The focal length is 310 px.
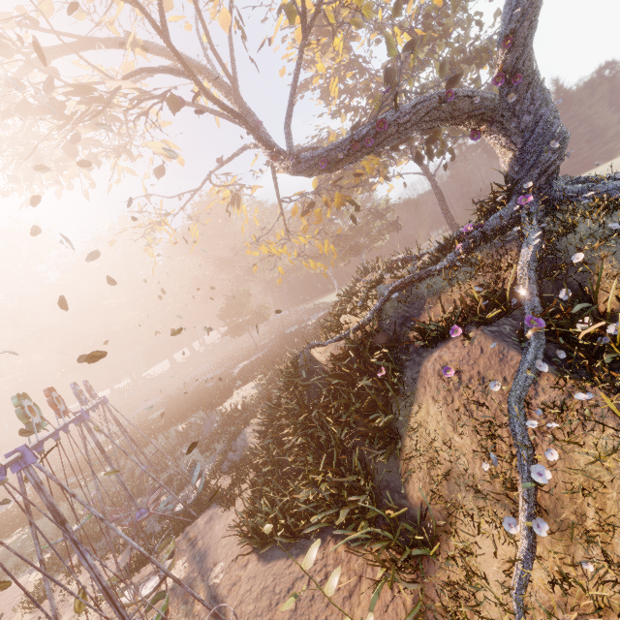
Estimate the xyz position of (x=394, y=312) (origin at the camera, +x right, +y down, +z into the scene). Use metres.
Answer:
(2.93, 0.08, 10.72)

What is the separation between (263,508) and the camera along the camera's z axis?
32.5 feet

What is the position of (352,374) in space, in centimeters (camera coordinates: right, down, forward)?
(132, 201, 970)

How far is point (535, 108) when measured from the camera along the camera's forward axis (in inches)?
381

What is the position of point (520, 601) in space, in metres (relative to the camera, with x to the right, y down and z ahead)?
(2.83, 3.91, 4.16)

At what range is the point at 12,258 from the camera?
189 ft

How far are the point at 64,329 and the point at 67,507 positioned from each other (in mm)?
46179

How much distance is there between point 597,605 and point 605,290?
5601mm

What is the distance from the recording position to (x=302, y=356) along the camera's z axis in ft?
37.1

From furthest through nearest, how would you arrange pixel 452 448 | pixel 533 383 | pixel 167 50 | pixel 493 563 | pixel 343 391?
pixel 167 50, pixel 343 391, pixel 452 448, pixel 533 383, pixel 493 563

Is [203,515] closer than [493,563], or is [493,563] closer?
[493,563]

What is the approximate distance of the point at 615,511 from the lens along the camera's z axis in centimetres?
427

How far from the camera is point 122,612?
661cm

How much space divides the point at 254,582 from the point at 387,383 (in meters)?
6.47

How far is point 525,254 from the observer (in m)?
8.31

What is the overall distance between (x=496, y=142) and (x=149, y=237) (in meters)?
19.4

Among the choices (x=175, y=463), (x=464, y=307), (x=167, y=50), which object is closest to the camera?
(x=464, y=307)

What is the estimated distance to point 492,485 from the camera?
5.82 m

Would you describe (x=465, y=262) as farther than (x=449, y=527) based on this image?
Yes

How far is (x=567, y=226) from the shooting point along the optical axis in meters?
8.33

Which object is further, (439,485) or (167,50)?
(167,50)

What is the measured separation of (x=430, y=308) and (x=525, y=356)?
372cm

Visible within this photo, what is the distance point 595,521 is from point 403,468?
3880 mm
